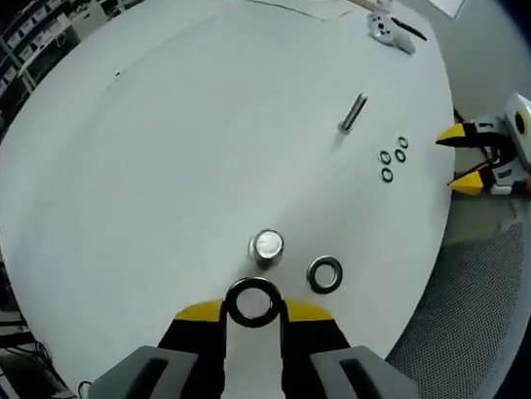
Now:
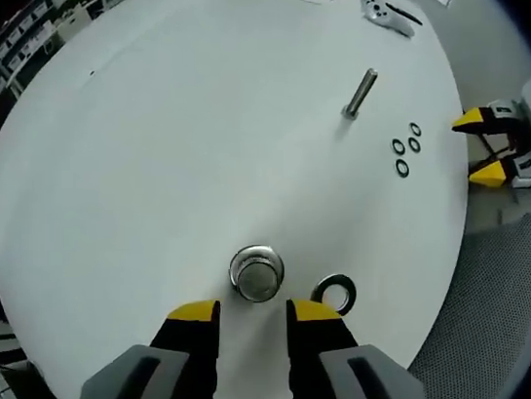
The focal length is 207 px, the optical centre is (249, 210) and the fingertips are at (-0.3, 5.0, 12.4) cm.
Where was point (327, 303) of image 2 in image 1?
[318, 282]
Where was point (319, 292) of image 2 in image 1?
[312, 271]
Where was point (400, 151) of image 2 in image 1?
[387, 161]
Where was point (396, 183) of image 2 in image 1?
[380, 188]
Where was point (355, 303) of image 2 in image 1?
[341, 283]
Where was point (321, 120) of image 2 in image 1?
[319, 134]
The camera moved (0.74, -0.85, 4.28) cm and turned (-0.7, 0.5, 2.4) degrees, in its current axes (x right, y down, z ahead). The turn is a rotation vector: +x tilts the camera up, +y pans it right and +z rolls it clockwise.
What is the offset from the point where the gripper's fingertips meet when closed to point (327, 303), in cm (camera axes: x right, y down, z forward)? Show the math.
Same point in image 1: (318, 282)
Lens distortion: too large to triangulate
Depth ~ 13.9 cm
Right of the camera ~ 6.0 cm
Down from the camera ~ 7.1 cm
Offset = (right, down, depth) - fingertips = (6.0, 7.1, 13.9) - (-0.3, 5.0, 12.4) = (6.3, 2.1, 1.5) cm
Would closing now pinch that exact spot? no
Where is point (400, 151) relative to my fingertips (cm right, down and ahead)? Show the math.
Same point in image 1: (387, 161)
Lens distortion: too large to triangulate
Depth ~ 16.6 cm
Right of the camera ~ 15.8 cm
Down from the camera ~ -6.1 cm
Offset = (right, down, depth) - fingertips = (15.8, -6.1, 16.6) - (-0.3, 5.0, 12.4) = (16.1, -11.1, 4.2) cm
Would closing now pinch that exact spot? no
